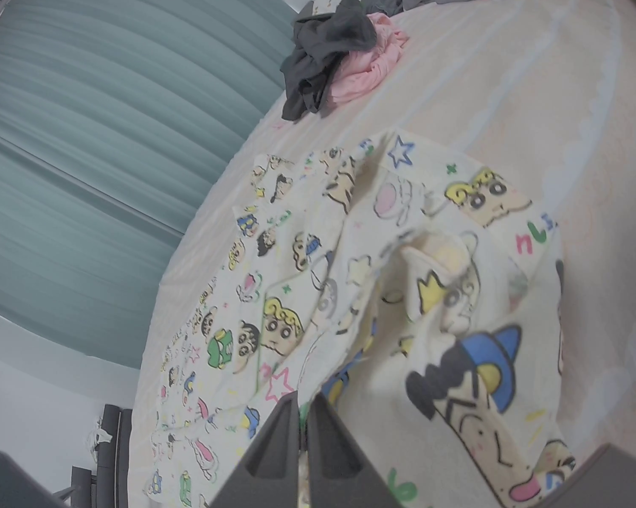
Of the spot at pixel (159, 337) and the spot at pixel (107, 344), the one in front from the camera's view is the spot at pixel (159, 337).
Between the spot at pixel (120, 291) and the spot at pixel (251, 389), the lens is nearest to the spot at pixel (251, 389).
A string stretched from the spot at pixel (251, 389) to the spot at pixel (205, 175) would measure 145.9 cm.
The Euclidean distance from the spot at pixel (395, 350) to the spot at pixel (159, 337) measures 79.0 cm.
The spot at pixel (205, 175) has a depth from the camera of 129.2 cm.
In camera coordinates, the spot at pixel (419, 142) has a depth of 14.2 cm.
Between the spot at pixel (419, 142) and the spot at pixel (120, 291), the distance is 201.3 cm.
